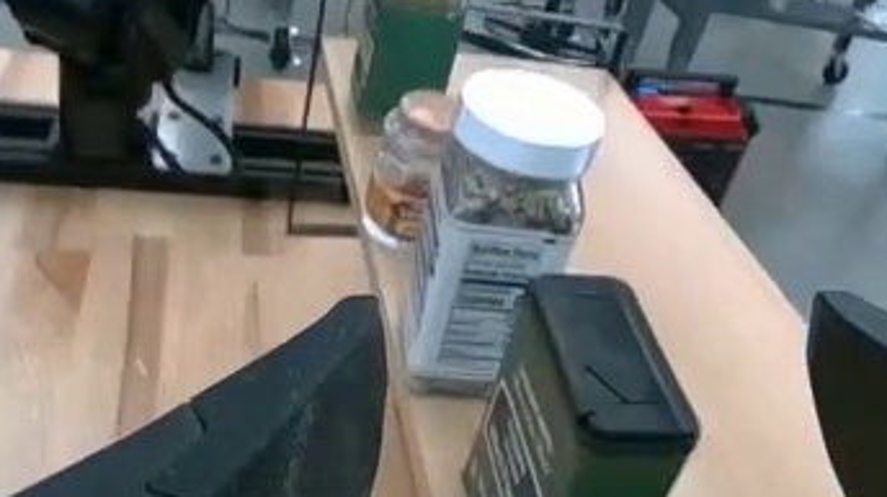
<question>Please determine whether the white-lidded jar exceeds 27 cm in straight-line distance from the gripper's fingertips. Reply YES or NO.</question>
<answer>NO</answer>
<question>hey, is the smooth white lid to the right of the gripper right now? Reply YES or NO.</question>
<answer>NO</answer>
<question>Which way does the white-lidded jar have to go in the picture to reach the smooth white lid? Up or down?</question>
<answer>up</answer>
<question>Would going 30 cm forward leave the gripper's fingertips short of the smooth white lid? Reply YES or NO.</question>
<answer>NO</answer>
